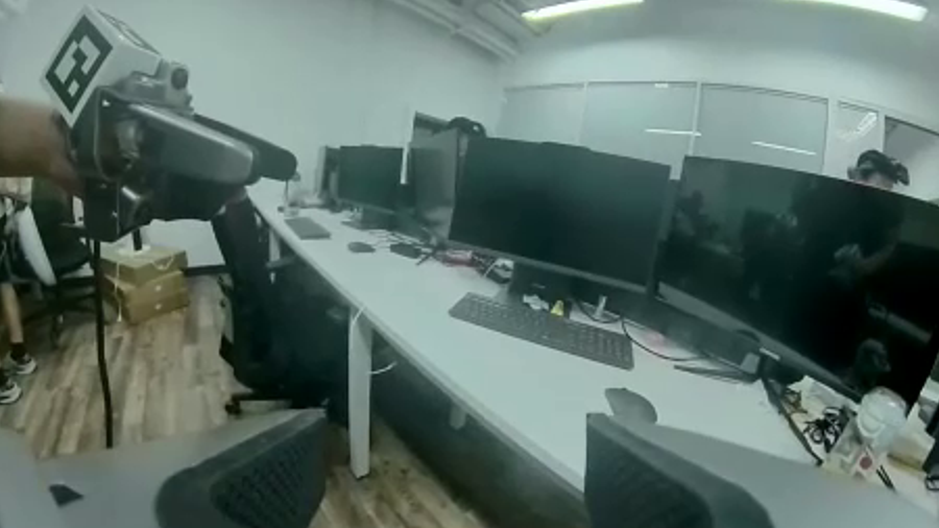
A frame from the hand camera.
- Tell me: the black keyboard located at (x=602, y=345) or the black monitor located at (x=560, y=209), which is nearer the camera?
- The black keyboard
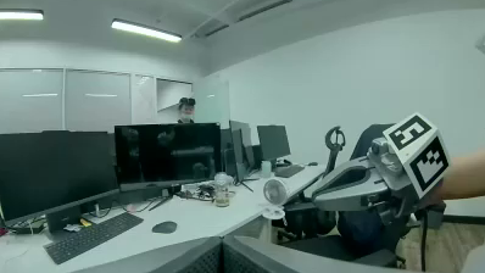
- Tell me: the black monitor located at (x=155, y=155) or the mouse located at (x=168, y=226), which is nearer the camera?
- The mouse
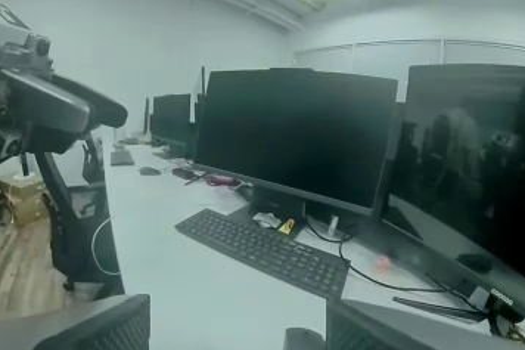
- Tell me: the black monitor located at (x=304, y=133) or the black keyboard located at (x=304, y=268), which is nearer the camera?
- The black keyboard
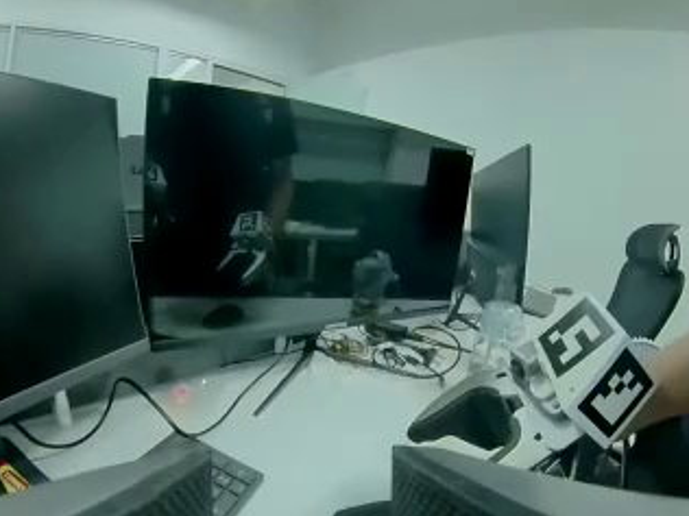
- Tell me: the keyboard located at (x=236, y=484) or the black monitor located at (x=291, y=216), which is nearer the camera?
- The keyboard
